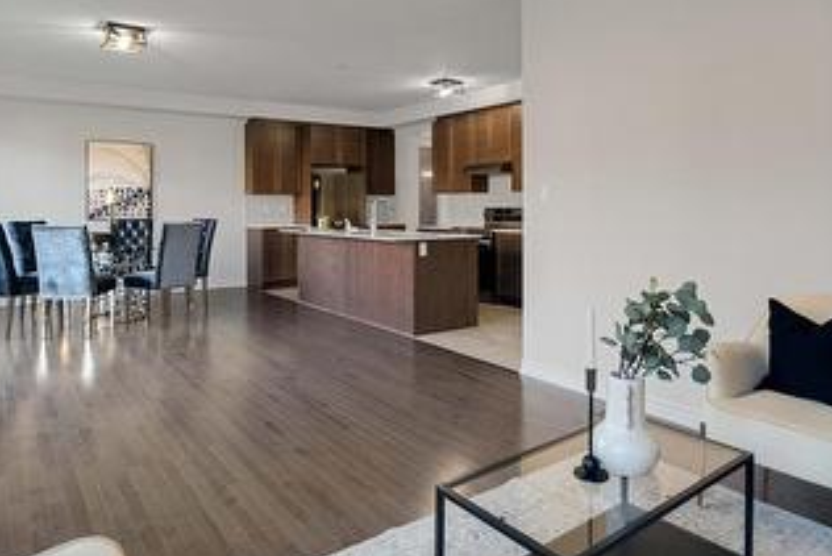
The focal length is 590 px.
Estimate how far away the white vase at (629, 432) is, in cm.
175.0
